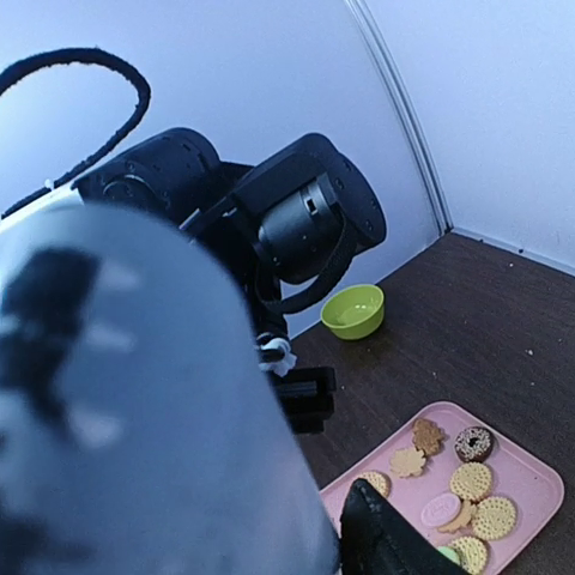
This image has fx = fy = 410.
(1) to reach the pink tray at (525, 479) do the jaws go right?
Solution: Yes
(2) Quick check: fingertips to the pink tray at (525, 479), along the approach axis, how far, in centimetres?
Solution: 14.2 centimetres
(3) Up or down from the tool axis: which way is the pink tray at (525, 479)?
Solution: Down
